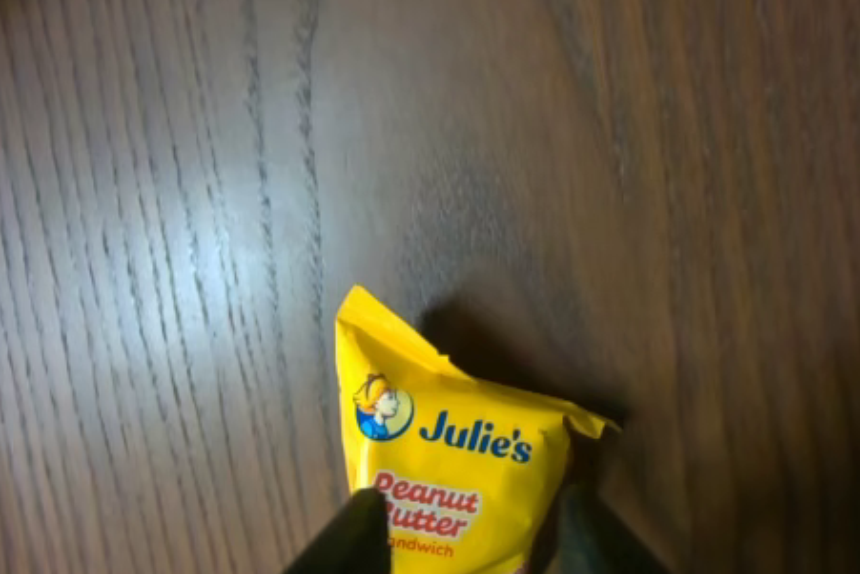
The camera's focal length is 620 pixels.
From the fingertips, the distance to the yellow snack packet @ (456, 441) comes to 3 cm.
